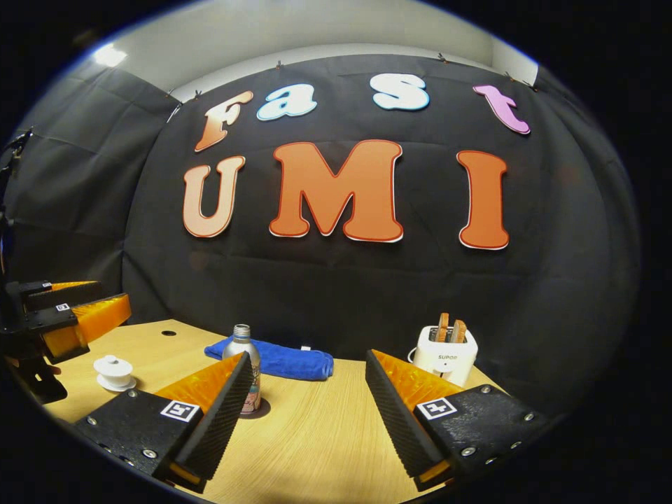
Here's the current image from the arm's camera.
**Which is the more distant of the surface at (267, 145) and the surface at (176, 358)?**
surface at (267, 145)

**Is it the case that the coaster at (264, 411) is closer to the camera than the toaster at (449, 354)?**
Yes.

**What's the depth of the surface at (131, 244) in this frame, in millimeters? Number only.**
649

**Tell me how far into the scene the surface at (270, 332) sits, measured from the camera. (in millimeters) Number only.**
568

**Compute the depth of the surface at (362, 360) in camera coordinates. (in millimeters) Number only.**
539

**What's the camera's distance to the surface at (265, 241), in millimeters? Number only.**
567

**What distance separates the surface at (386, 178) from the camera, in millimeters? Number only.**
499

